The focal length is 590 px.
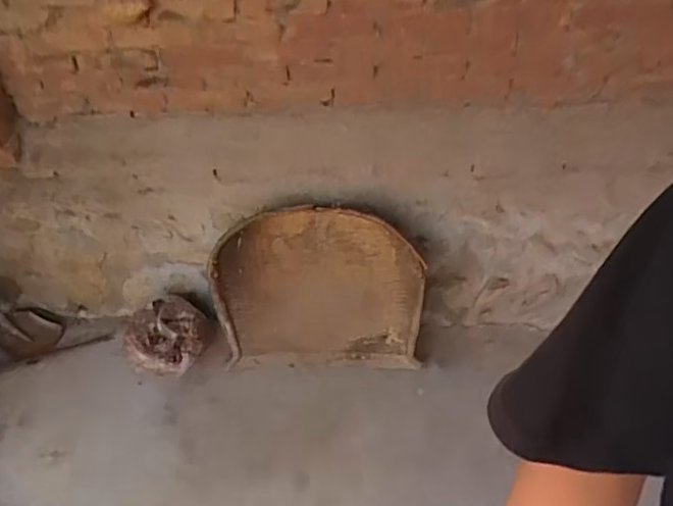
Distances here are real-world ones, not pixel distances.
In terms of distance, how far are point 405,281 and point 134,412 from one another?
0.842 meters

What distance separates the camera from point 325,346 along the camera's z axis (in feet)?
5.849

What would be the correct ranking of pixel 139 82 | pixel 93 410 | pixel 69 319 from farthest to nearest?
pixel 69 319 → pixel 93 410 → pixel 139 82

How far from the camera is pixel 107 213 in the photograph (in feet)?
5.507

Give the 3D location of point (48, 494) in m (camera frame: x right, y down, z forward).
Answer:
(-0.730, 0.611, 1.495)

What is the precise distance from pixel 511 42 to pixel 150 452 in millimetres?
1459

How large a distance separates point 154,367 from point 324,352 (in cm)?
49.5

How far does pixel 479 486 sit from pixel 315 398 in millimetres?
496

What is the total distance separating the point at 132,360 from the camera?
5.707 feet

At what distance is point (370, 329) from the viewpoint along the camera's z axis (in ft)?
5.864

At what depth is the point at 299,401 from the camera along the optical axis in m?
1.677

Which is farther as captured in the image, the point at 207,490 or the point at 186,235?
the point at 186,235

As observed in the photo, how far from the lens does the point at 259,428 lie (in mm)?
1632

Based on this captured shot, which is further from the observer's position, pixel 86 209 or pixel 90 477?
pixel 86 209

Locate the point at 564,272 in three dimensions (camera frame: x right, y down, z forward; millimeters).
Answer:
(662, 58, 1714)

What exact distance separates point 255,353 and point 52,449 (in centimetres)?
58.8

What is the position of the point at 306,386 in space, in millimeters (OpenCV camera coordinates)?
(-87, 384, 1704)

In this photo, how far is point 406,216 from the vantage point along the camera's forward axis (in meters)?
1.702

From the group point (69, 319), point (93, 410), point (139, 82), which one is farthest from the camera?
point (69, 319)

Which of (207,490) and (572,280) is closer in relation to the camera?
(207,490)

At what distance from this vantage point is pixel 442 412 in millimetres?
1606

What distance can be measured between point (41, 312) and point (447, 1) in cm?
152.5

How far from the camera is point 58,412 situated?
5.381 ft
